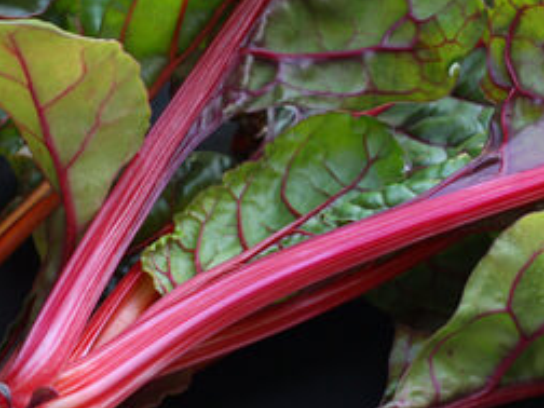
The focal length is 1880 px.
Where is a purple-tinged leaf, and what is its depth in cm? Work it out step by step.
Position in the image: (307, 191)
Opposite edges: (143, 255), (480, 130)
Size in pixels = sqrt((480 - 143)**2 + (255 - 130)**2) = 359 px
Real size ~ 8.9 cm
Distance = focal length * real size / size in pixels = 1880 * 8.9 / 359 = 46.6 cm
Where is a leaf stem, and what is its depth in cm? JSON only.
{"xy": [381, 240], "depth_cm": 45.5}
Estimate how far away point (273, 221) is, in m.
0.464
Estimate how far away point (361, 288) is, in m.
0.471
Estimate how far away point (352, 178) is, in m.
0.471
